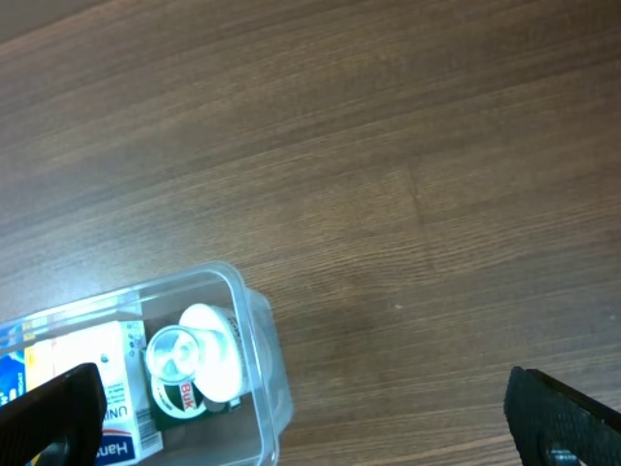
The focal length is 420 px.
Input: Which of the surface at 120,228 and the surface at 426,313 is at the front, depth-wise?
Output: surface at 426,313
Input: Let me know the depth of the surface at 467,244. Answer in m.
Output: 0.329
Input: depth of the surface at 331,149
Answer in m.
Output: 0.369
Input: Calculate the distance from the surface at 120,228 to the surface at 355,210. Answer in m.
Output: 0.220
Input: What is the true 3D distance from the surface at 467,244 to the surface at 595,157 in m?
Output: 0.121
Input: Taking depth into account, what's the distance between the surface at 547,126 and the surface at 426,313 in m?
Output: 0.182
